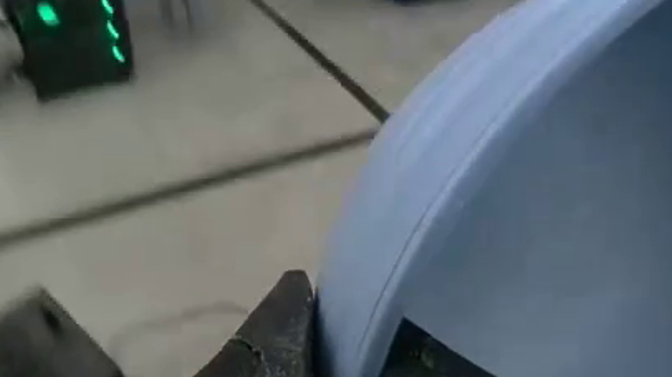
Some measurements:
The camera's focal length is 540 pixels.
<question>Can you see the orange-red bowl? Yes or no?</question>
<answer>no</answer>
<question>Can you see the grey-blue bowl? Yes or no?</question>
<answer>yes</answer>
<question>Could you estimate how far the surface at 280,32 is from the camera? Measure in meters.</question>
<answer>approximately 2.88 m</answer>
